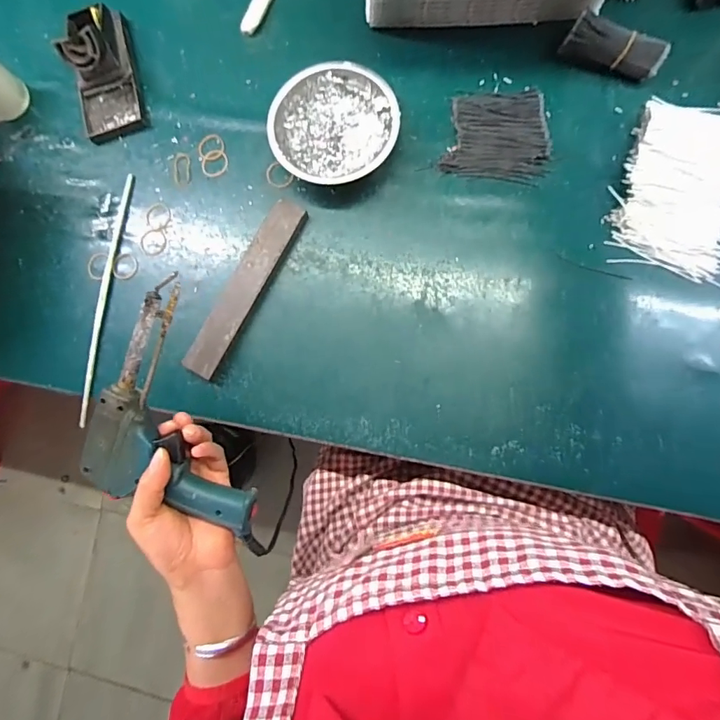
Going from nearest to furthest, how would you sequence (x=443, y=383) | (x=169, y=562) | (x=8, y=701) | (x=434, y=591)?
(x=434, y=591) < (x=169, y=562) < (x=443, y=383) < (x=8, y=701)

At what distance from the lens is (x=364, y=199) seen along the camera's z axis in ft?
1.531

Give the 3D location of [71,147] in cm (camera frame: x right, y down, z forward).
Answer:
(-34.1, -25.1, 48.4)

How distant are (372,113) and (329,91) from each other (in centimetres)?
5.1

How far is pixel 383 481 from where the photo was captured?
1.709 feet

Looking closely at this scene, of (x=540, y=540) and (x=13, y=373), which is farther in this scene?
(x=13, y=373)

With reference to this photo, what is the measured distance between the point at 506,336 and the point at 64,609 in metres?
1.334

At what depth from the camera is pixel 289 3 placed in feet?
1.561

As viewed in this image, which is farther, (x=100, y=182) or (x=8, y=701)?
(x=8, y=701)

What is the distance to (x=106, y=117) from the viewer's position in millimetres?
476

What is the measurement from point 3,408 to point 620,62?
4.724ft

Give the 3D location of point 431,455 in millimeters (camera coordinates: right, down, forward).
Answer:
(64, 87, 439)

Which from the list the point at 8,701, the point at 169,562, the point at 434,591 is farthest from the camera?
the point at 8,701

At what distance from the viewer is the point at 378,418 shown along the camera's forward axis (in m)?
0.445

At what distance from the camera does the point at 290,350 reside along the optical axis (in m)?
0.457

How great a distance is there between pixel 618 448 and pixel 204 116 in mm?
536

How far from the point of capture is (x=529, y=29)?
0.471 metres

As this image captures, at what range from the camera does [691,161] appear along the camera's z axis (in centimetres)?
43.7

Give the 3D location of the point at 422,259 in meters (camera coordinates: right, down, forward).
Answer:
(0.061, -0.102, 0.456)

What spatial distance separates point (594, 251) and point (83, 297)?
20.82 inches

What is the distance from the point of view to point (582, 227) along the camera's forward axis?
17.76 inches

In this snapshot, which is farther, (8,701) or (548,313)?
(8,701)

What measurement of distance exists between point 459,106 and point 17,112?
513 mm
